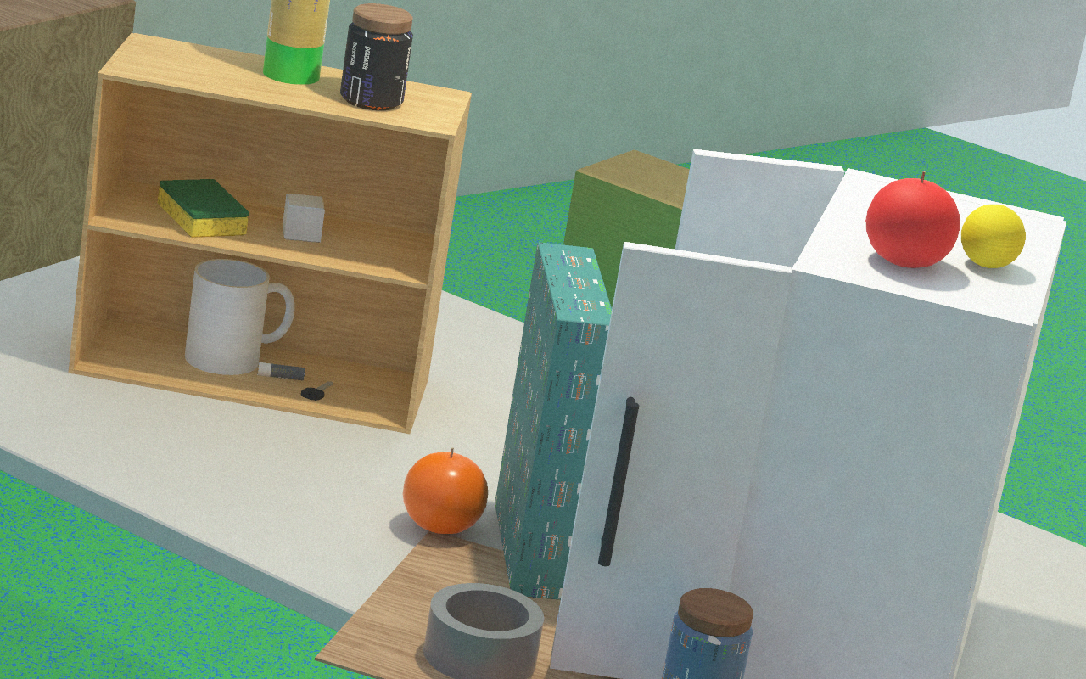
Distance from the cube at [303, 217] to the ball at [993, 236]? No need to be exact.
3 feet
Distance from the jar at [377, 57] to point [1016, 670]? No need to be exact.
3 feet
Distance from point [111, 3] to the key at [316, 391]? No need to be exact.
7 feet
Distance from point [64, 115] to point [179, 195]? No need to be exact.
7 feet
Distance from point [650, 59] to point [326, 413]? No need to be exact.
12 feet
